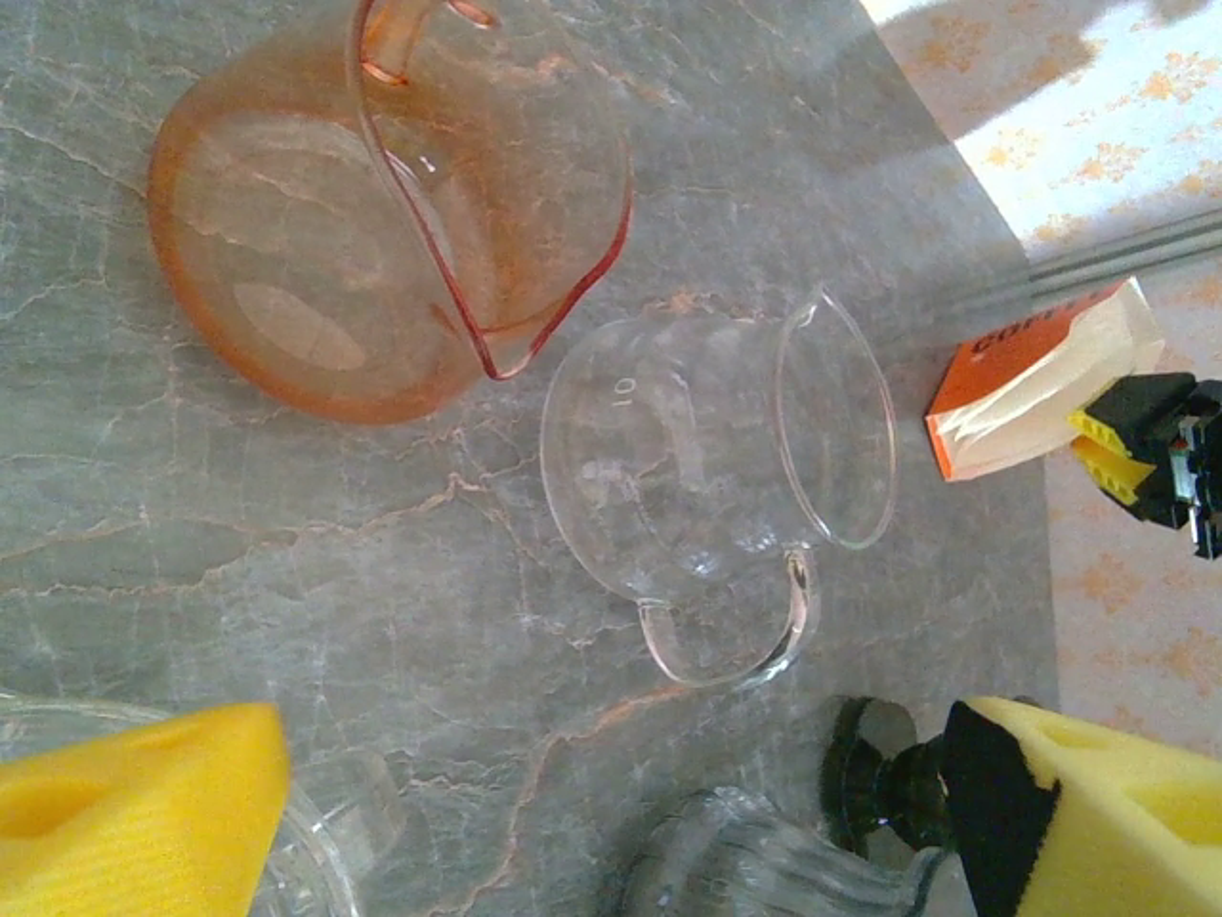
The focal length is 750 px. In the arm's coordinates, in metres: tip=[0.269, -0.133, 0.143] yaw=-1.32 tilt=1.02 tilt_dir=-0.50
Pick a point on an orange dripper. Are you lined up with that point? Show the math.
Orange dripper: at (363, 230)
Going straight down, the gripper lands at: (211, 689)
Offset right in the picture ≈ 0.029 m
Offset up in the picture ≈ 0.132 m
Picture right, in the arm's axes = (cos(yaw), sin(yaw)) = (cos(-1.32), sin(-1.32)) = (0.248, -0.969)
Picture up, in the arm's axes = (-sin(yaw), cos(yaw)) = (0.969, 0.248)
Move = offset right × picture right + offset up × picture up = 0.029 × (0.248, -0.969) + 0.132 × (0.969, 0.248) = (0.135, 0.005) m
New position = tip + move = (0.269, -0.133) + (0.135, 0.005) = (0.404, -0.128) m
Distance to move = √(0.135² + 0.005²) = 0.135 m
Lined up (within 0.02 m)? 0.135 ≥ 0.02, so no
